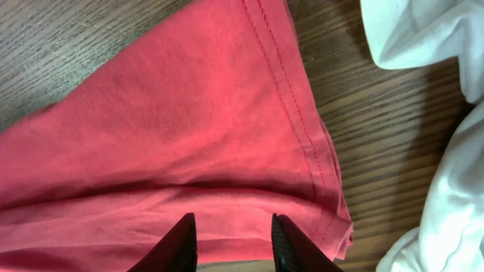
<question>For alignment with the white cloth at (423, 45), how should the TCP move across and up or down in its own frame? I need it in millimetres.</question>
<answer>right by 80 mm; up by 63 mm</answer>
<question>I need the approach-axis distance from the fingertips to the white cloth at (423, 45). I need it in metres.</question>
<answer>0.041 m</answer>
